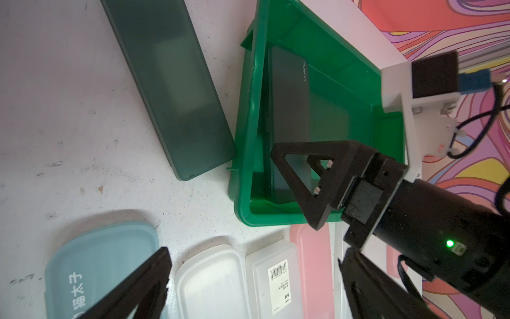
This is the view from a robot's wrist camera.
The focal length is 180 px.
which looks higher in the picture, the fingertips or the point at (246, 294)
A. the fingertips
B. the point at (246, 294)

A. the fingertips

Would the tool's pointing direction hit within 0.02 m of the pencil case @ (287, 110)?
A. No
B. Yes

A. No

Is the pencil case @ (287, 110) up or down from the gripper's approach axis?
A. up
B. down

A. up

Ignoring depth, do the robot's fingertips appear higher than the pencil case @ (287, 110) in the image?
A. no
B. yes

A. no

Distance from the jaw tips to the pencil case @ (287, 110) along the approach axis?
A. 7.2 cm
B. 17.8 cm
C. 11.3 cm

B. 17.8 cm

